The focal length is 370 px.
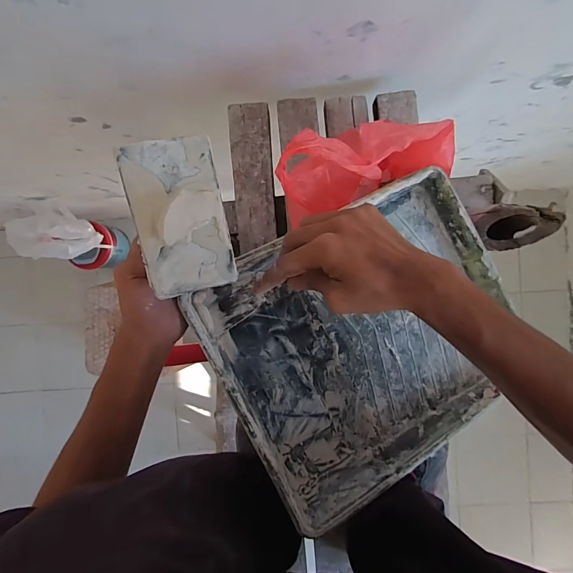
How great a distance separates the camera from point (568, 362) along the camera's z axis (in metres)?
0.286

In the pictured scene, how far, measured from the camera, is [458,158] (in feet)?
3.371

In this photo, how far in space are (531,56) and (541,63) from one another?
1.44 inches

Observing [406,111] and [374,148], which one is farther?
[406,111]

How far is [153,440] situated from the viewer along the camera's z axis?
1520 millimetres

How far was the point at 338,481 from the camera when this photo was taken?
0.415 m

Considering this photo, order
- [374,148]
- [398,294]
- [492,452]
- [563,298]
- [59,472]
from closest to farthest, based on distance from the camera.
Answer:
[398,294] < [59,472] < [374,148] < [563,298] < [492,452]

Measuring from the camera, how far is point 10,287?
5.275 ft

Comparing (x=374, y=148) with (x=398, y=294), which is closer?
(x=398, y=294)

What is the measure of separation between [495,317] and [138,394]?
12.82 inches

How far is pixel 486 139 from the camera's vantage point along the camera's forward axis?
2.916 ft

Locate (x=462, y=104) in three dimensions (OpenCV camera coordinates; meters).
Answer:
(0.324, -0.335, 0.678)

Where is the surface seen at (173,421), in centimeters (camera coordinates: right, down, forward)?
(-49.3, 59.3, 161.6)

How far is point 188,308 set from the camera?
357mm

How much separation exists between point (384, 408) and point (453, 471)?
1769mm

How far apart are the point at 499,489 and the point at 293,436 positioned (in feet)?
5.741

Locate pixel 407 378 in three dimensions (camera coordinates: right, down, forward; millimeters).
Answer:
(146, 110, 444)

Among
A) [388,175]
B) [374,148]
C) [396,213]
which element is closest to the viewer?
[374,148]

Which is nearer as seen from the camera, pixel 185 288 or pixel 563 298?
pixel 185 288

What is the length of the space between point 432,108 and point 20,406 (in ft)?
6.747

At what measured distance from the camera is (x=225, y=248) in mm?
310

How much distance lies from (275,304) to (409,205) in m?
0.207

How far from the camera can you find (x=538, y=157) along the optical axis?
3.535 feet
